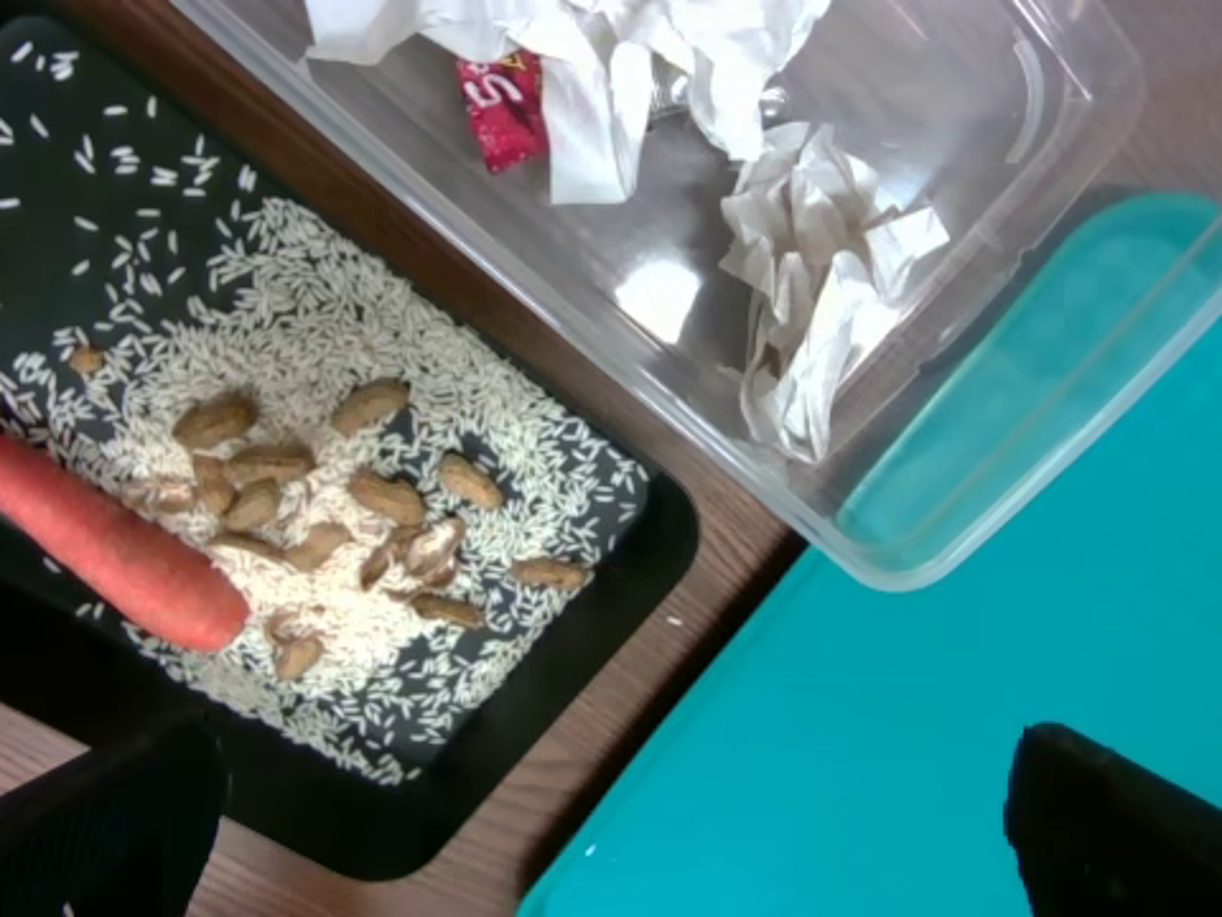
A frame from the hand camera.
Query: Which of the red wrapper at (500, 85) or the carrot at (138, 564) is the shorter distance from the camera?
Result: the red wrapper
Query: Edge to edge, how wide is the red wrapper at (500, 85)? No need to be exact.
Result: approx. 2 cm
